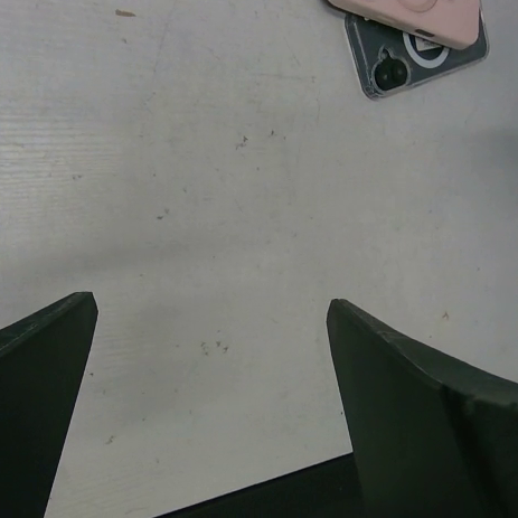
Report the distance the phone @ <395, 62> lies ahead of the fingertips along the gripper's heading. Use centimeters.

Around 27.2 cm to go.

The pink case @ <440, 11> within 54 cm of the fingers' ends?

yes

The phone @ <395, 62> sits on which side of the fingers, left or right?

That's right.

